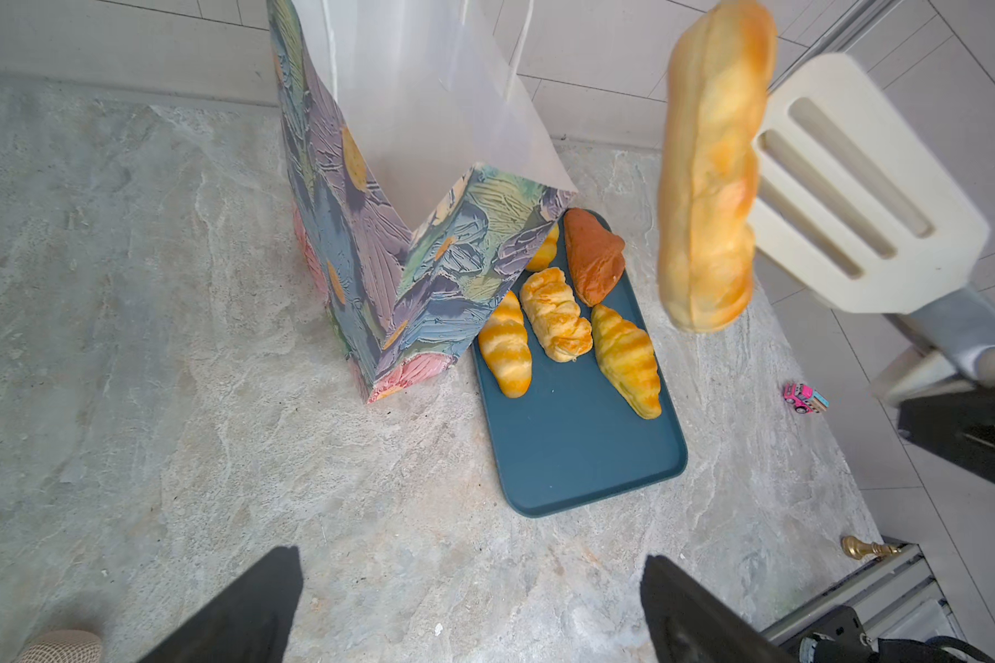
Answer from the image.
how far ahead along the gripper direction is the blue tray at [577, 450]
28.7 centimeters

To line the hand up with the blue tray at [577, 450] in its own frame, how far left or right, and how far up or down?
12.9 centimeters to the right, 21.2 centimeters down

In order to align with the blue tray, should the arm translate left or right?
right

